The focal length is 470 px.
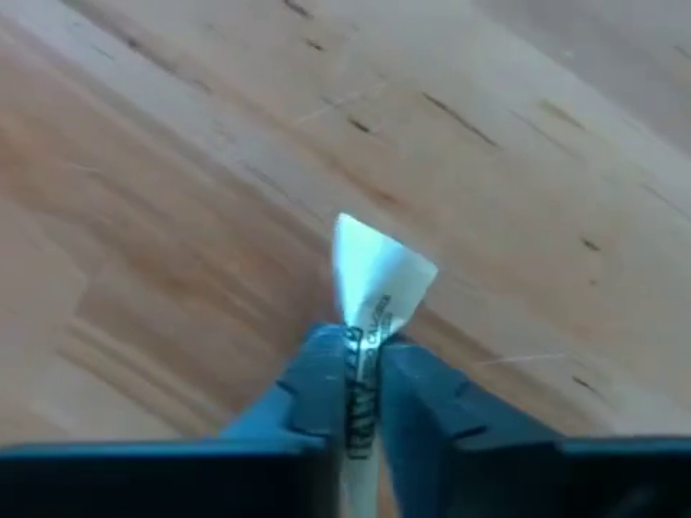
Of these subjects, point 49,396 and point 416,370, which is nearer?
point 416,370

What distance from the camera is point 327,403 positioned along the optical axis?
0.068 m

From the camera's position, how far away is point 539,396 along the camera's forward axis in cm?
11.2

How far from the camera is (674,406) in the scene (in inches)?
4.43

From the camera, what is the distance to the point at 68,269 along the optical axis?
0.104 m

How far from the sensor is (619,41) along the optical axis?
98 mm

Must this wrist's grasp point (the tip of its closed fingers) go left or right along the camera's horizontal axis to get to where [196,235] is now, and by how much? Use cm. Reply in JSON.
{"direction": "left", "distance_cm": 3.8}

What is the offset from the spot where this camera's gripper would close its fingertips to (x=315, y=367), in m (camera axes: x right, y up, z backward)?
(-0.009, 0.000, 0.028)

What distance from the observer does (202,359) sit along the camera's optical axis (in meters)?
0.109

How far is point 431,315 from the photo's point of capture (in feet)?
0.353

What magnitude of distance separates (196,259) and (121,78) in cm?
4.2

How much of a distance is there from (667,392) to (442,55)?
92 mm

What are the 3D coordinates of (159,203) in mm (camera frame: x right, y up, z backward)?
(-42, 12, -102)

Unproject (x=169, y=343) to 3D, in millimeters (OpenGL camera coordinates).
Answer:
(-42, -20, -108)

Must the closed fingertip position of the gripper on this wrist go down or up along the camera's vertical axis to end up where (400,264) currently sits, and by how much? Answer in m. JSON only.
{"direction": "up", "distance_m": 0.018}

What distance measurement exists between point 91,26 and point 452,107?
3.08 inches

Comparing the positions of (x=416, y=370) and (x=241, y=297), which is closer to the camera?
(x=416, y=370)

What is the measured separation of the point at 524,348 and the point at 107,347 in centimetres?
9.8

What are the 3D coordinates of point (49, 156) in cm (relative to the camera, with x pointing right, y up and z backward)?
(-6.6, 2.3, -10.0)

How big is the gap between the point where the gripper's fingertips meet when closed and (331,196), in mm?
34

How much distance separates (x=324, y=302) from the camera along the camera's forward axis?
4.20 inches

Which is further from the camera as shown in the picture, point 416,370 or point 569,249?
point 569,249

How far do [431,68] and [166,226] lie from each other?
0.067 meters

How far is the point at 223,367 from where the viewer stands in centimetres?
10.9
